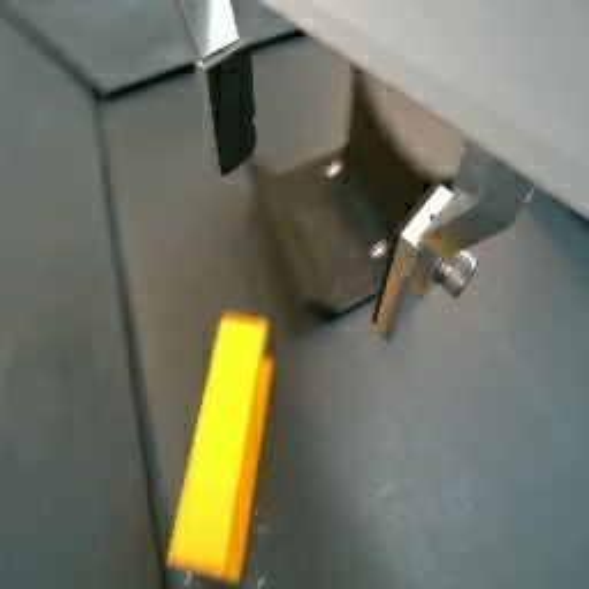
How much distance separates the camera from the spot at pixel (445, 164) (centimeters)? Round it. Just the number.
33

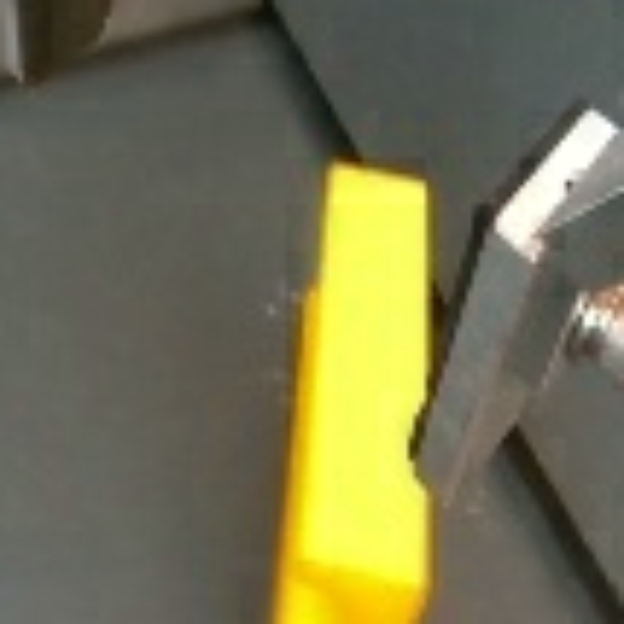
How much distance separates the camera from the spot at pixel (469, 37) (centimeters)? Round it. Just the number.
32

